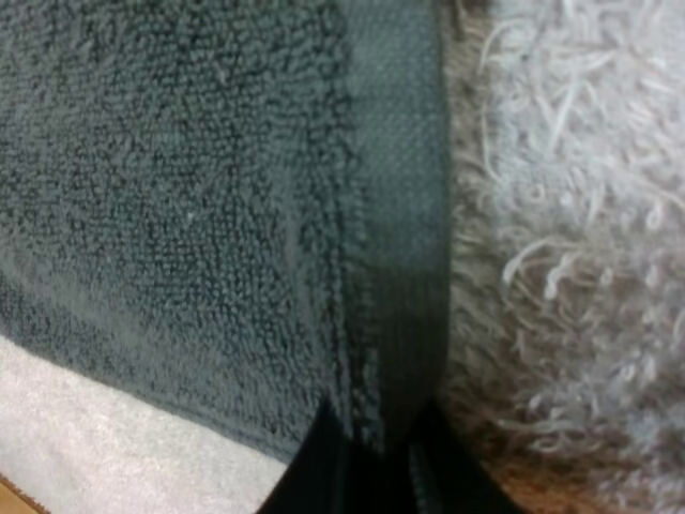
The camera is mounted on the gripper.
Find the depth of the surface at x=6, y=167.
6.8in.
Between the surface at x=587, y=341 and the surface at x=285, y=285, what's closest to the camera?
The surface at x=587, y=341.
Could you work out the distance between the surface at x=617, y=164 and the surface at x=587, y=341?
1.0in.
